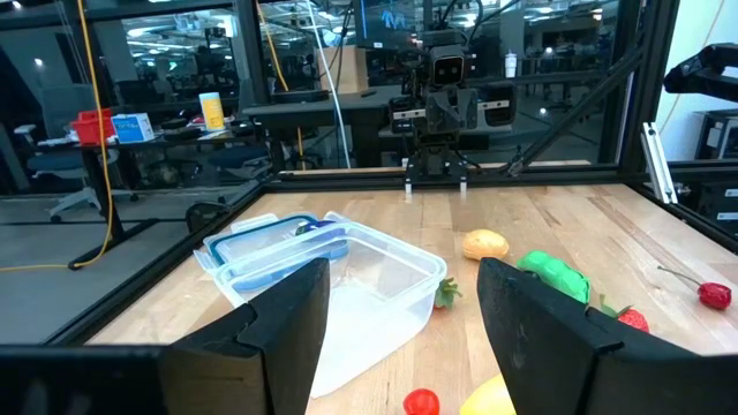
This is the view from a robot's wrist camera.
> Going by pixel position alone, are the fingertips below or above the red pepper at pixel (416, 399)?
Above.
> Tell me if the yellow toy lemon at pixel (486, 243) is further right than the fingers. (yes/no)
Yes.
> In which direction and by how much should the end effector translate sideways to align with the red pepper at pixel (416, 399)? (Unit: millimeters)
20mm to the right.
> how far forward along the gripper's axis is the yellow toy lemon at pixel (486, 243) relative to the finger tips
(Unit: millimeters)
About 314mm.
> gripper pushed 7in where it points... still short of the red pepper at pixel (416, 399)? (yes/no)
No.
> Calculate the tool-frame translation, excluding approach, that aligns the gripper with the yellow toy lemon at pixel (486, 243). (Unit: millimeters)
125mm to the right, 135mm down.
